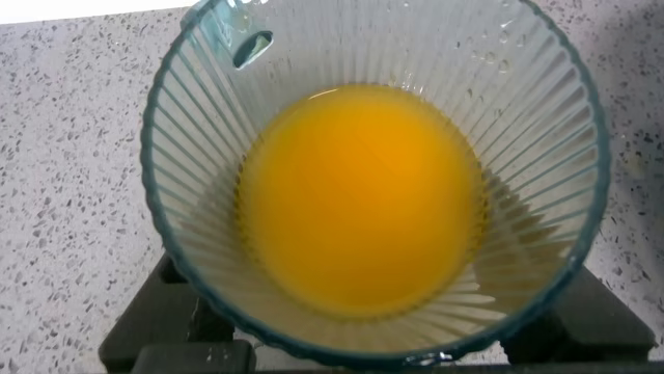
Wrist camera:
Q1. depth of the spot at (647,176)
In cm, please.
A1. About 16.3 centimetres from the camera.

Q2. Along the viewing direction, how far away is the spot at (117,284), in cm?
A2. Around 15.8 centimetres.

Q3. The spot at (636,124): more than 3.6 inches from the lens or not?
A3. Yep

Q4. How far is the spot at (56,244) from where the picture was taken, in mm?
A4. It's about 166 millimetres away.

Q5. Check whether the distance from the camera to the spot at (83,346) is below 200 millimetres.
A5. Yep

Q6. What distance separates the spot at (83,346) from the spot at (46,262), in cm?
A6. 4.7 centimetres

